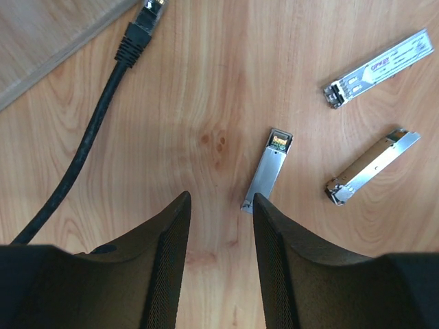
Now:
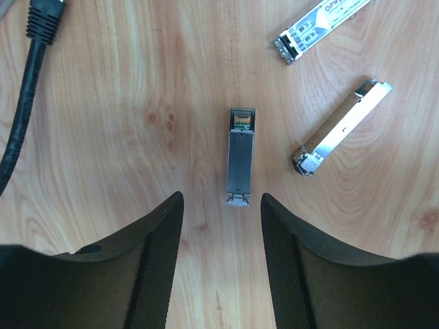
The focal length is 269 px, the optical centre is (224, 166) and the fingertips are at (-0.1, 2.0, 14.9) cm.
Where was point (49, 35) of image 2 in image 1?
[133, 60]
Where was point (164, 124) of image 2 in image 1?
[215, 146]
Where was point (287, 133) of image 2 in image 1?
[323, 165]
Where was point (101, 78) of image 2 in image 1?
[166, 100]
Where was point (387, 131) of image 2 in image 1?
[409, 173]
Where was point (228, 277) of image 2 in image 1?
[248, 293]
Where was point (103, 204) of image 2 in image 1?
[142, 212]
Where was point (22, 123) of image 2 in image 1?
[93, 131]
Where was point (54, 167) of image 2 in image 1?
[104, 173]
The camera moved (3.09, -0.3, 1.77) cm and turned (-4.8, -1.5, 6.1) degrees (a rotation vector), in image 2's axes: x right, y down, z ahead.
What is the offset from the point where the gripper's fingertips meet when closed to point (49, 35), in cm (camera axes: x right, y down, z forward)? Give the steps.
Match in image 1: (133, 60)
Lens distortion: small
With the camera's turn undone = (133, 60) rotated by (4.8, 1.5, -6.1) degrees = (125, 45)
Disparity in x = 125 - 49 = 76 px
Pixels from centre = 125 - 224 = -99 px
Depth = (focal length * move right - pixels from centre * move ahead) / disparity = (269 * 3.09 - (-99) * 1.77) / 76 = (831.21 - (-175.23)) / 76 = 1006.44 / 76 = 13.2 cm
Right of the camera ~ -8.7 cm
Down from the camera ~ -6.6 cm
Offset = (right, down, depth) - fingertips = (-8.7, -6.6, 13.2) - (-0.1, 2.0, 14.9) = (-8.6, -8.6, -1.7) cm
Is that point where the fingertips would close? no
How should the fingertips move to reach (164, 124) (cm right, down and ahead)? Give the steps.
Match in image 1: (215, 146)
Lens distortion: small
With the camera's turn undone = (215, 146) rotated by (4.8, 1.5, -6.1) degrees = (219, 124)
Disparity in x = 219 - 164 = 55 px
Pixels from centre = 219 - 224 = -5 px
Depth = (focal length * move right - pixels from centre * move ahead) / disparity = (269 * 3.09 - (-5) * 1.77) / 55 = (831.21 - (-8.85)) / 55 = 840.06 / 55 = 15.3 cm
Right of the camera = (x - centre x) * depth / focal length = (164 - 224) * 15.3 / 269 = -3.4 cm
Down from the camera = (y - centre y) * depth / focal length = (124 - 166) * 15.3 / 269 = -2.4 cm
Offset = (right, down, depth) - fingertips = (-3.4, -2.4, 15.3) - (-0.1, 2.0, 14.9) = (-3.3, -4.4, 0.4) cm
Is that point where the fingertips would close? no
